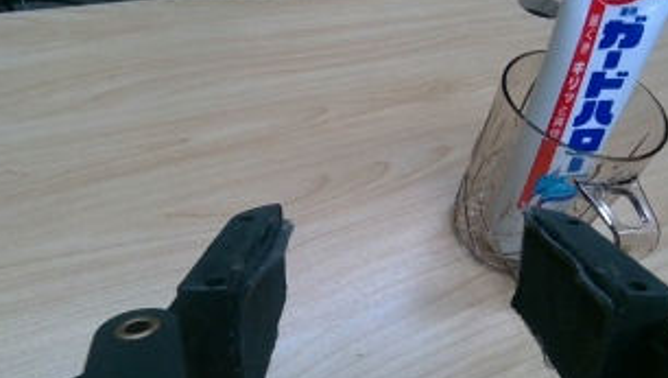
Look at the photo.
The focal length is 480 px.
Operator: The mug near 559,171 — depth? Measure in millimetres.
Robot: 199 millimetres from the camera.
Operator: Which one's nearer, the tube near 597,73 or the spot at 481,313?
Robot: The tube near 597,73, it seems.
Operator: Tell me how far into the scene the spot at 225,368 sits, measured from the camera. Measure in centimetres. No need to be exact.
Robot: Estimated at 7 centimetres.
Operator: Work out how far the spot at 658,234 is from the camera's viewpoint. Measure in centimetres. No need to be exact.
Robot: About 18 centimetres.
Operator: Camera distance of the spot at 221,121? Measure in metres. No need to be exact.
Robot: About 0.33 metres from the camera.
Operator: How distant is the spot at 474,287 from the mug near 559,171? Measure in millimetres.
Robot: About 89 millimetres, straight-line.
